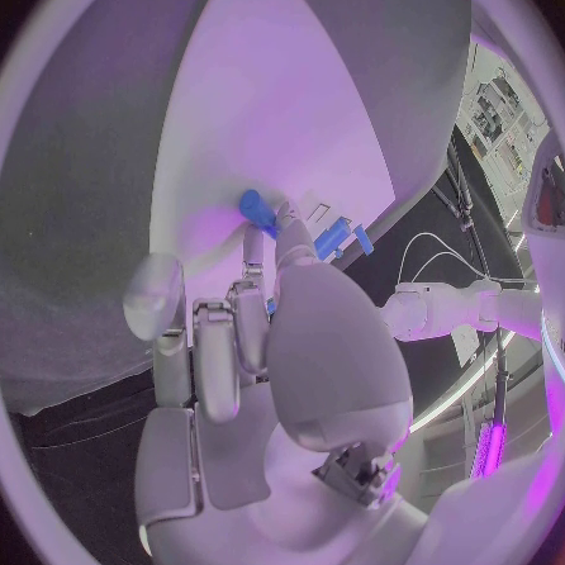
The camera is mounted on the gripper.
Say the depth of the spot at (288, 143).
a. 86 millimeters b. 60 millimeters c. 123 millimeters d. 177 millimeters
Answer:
a.
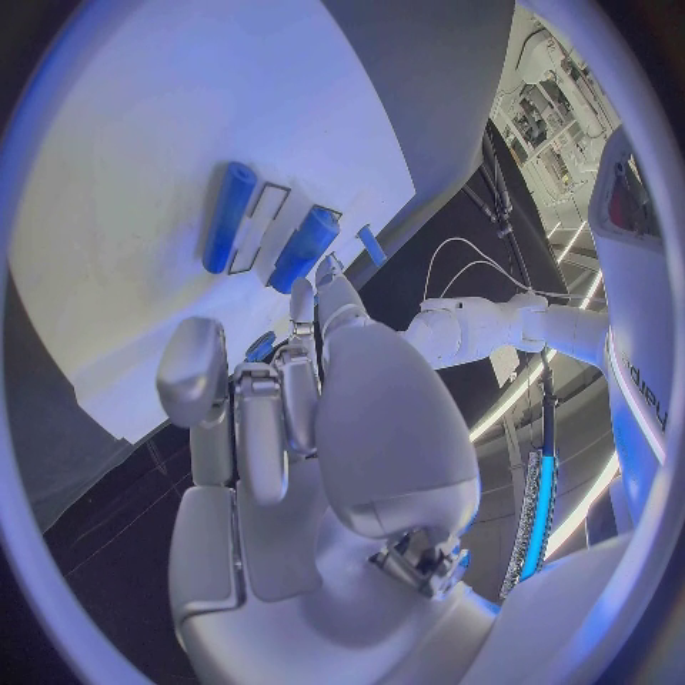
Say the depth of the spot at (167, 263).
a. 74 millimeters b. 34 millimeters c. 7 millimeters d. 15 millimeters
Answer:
a.
